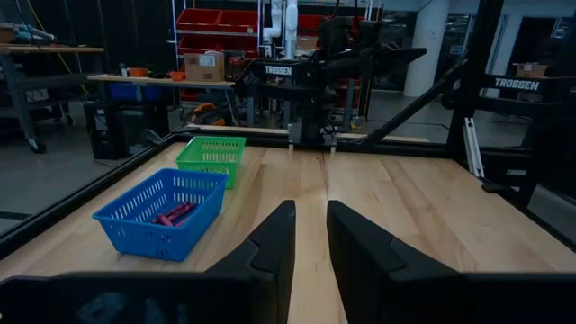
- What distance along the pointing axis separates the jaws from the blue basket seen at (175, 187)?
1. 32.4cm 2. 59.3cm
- 1
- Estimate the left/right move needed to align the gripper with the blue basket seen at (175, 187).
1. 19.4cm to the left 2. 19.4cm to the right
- 1
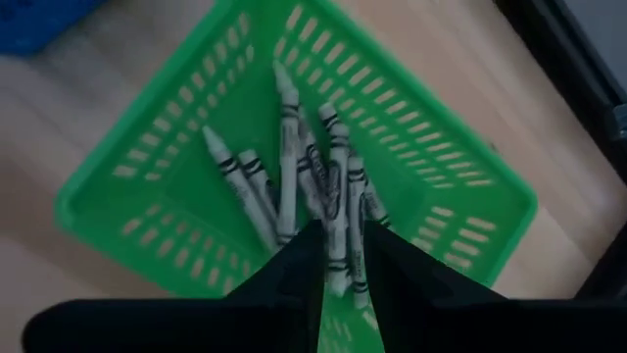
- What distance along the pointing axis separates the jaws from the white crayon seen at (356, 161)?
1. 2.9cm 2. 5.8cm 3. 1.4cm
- 2
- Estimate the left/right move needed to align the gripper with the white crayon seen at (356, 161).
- 1.0cm to the right
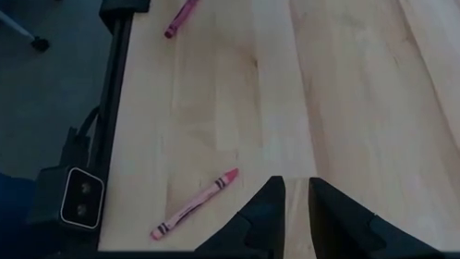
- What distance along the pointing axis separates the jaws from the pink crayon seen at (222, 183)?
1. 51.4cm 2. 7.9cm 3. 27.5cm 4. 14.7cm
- 4
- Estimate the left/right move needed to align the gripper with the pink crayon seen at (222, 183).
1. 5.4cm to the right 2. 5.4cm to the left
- 2
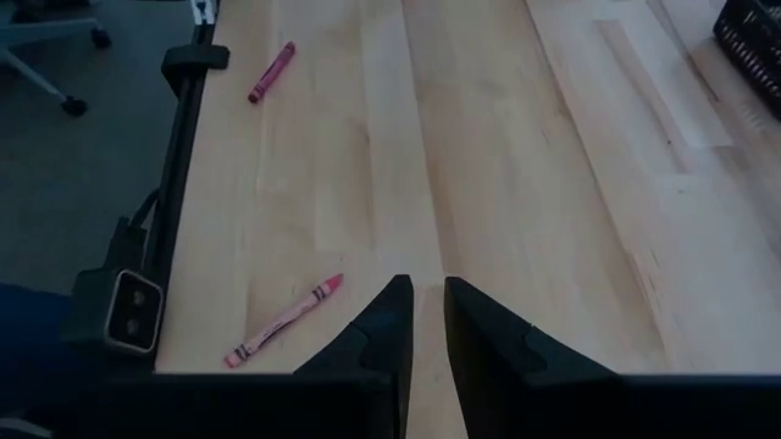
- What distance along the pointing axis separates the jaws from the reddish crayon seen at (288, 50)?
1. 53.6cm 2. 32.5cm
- 2
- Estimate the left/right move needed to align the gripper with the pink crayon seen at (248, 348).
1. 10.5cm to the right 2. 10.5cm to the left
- 2
